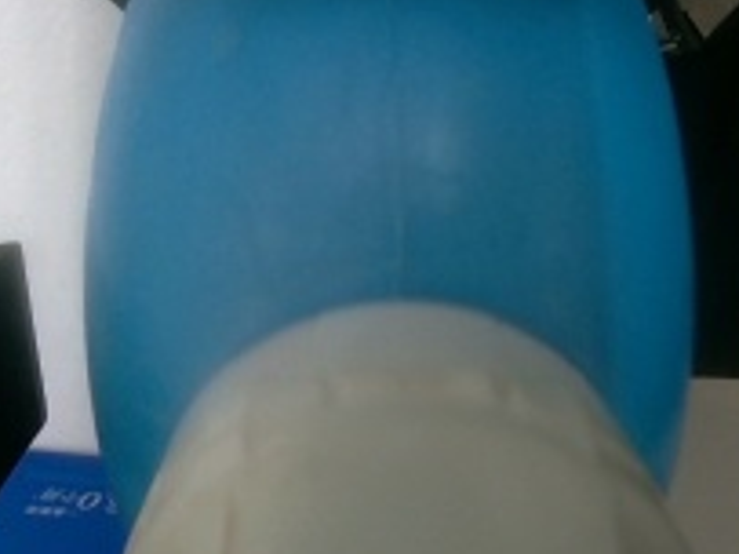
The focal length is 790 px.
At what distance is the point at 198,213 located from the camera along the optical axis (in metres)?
0.08

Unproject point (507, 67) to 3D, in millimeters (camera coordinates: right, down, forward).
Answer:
(14, -22, 82)

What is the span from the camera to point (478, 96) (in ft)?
0.26

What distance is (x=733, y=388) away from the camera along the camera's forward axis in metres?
0.96

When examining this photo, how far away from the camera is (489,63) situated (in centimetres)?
8.2

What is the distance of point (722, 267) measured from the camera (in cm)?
38.4

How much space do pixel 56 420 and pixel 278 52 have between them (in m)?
0.26

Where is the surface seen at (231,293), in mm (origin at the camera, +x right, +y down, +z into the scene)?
(-15, 2, 82)

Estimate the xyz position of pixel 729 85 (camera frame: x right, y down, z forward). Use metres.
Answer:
(0.173, -0.092, 0.380)

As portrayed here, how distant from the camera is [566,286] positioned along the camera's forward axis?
86mm

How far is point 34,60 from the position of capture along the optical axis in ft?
0.82

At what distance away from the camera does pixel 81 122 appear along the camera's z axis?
10.13 inches

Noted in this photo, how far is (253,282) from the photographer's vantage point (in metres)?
0.08
